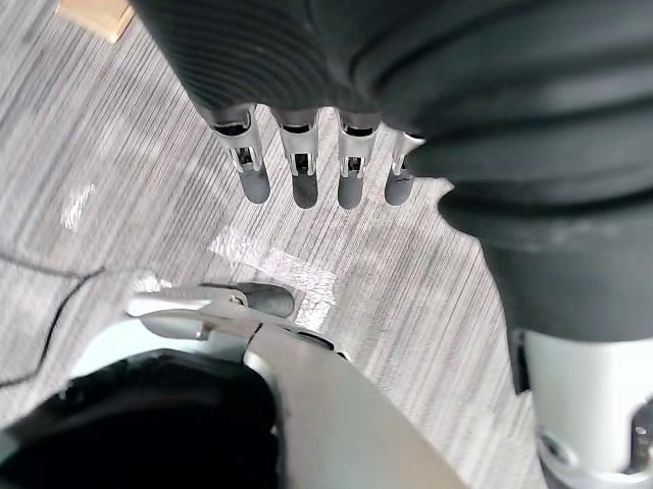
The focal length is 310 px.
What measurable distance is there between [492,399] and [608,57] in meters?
0.805

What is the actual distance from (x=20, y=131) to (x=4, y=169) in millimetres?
68

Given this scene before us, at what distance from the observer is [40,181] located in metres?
0.516

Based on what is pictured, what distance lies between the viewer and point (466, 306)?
669 millimetres

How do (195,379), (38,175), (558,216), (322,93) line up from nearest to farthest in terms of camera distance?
(558,216) < (322,93) < (195,379) < (38,175)

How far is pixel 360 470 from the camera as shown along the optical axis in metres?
0.075

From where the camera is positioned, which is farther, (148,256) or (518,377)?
(148,256)

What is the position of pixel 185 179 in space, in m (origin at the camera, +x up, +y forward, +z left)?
(0.136, 0.558, 0.271)

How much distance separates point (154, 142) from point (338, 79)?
60.1 cm

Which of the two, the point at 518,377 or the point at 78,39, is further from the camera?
the point at 78,39

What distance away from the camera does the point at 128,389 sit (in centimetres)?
8.9

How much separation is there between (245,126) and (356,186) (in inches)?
2.71

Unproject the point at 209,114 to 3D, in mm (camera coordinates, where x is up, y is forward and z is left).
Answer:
(44, 96, 39)

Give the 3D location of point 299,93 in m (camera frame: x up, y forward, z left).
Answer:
(0.039, 0.075, 0.009)

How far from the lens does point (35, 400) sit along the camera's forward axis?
519mm

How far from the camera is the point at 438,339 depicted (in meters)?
0.660

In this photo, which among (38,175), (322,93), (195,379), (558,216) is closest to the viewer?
(558,216)

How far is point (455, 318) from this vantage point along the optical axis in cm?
66.5

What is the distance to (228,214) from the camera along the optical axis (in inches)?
22.57

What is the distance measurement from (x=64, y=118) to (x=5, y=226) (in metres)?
0.205

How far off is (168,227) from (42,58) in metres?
0.349

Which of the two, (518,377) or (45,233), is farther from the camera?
(45,233)

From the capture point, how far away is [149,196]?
548mm
